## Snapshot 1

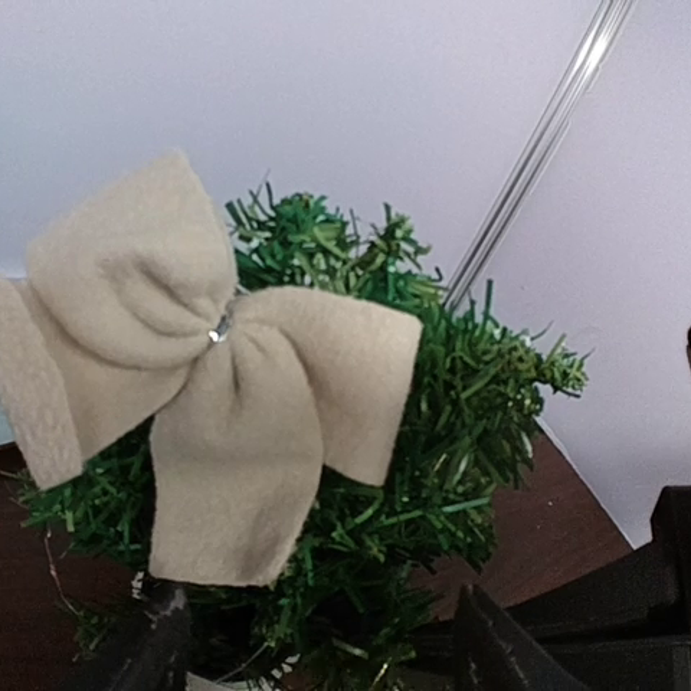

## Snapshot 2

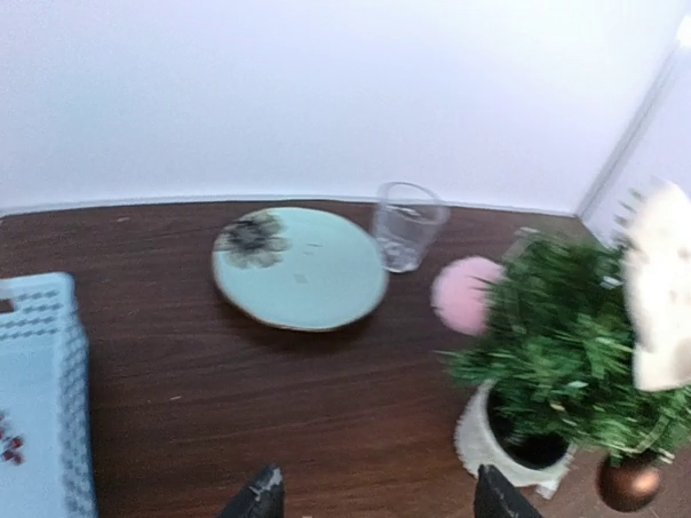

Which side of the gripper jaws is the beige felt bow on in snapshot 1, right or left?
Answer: left
